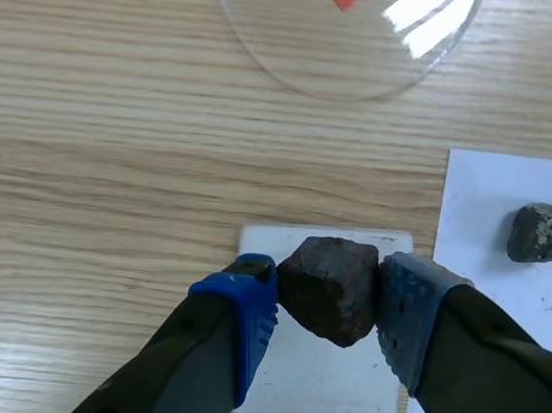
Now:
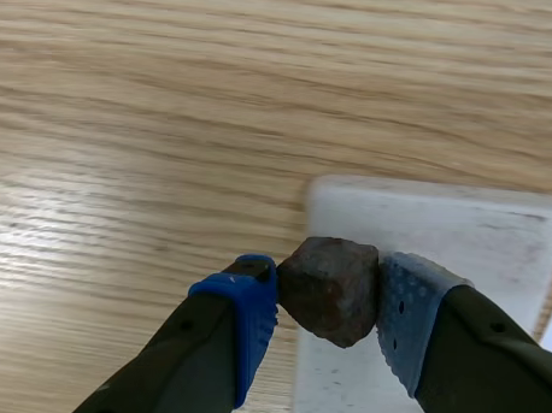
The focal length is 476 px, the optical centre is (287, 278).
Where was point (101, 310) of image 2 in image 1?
[79, 342]
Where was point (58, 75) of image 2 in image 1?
[69, 162]
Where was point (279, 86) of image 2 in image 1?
[218, 167]
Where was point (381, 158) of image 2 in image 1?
[288, 211]
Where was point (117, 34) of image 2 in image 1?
[112, 136]
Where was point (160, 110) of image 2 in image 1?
[138, 184]
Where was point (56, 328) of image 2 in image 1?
[37, 362]
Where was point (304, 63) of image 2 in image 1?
[234, 152]
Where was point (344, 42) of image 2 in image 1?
[258, 140]
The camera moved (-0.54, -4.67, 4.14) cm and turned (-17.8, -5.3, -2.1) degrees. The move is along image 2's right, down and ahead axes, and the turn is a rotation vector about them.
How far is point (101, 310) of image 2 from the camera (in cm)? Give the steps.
In image 1: (79, 342)
Lens distortion: small
Corrected for the turn = (79, 342) rotated by (17.8, 5.3, 2.1) degrees = (129, 186)
Disparity in y = 186 − 310 = -124 px
Pixels from centre = 186 − 278 = -92 px
Depth = (focal length × move down − pixels from centre × move ahead) / disparity = (476 × (-4.67) − (-92) × 4.14) / (-124) = (-2222.92 − (-380.88)) / (-124) = -1842.04 / (-124) = 14.9 cm
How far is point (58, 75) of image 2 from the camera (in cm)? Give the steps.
In image 1: (69, 162)
Lens distortion: small
Corrected for the turn = (69, 162) rotated by (17.8, 5.3, 2.1) degrees = (102, -13)
Disparity in y = -13 − 75 = -88 px
Pixels from centre = -13 − 278 = -291 px
Depth = (focal length × move down − pixels from centre × move ahead) / disparity = (476 × (-4.67) − (-291) × 4.14) / (-88) = (-2222.92 − (-1204.74)) / (-88) = -1018.18 / (-88) = 11.6 cm
